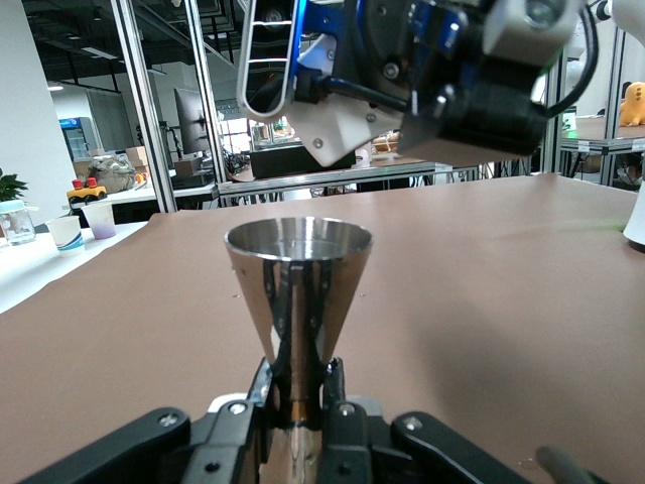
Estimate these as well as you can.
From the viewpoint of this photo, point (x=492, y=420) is 11.3 inches away.
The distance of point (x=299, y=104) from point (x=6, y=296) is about 27.8 inches.
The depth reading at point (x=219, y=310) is 20.4 inches.
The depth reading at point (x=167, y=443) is 4.1 inches.
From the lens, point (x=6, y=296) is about 26.3 inches away.
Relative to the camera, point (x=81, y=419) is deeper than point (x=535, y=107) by 6.8 inches.
